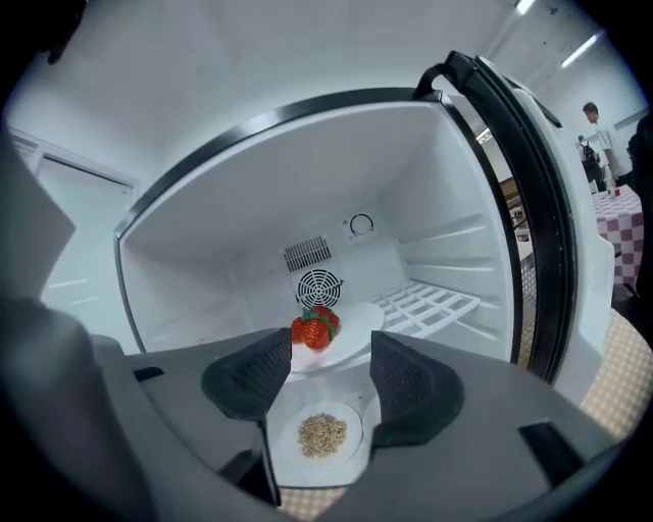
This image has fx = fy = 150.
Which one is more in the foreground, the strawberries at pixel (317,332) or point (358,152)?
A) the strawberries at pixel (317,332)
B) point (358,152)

B

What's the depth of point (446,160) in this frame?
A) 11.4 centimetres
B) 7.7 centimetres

A

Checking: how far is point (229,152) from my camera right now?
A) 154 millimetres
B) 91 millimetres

B

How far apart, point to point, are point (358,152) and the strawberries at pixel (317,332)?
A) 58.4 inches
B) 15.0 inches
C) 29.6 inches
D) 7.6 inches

D

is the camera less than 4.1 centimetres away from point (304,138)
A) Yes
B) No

B

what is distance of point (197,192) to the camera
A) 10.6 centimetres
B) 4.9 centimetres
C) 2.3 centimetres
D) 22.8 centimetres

A

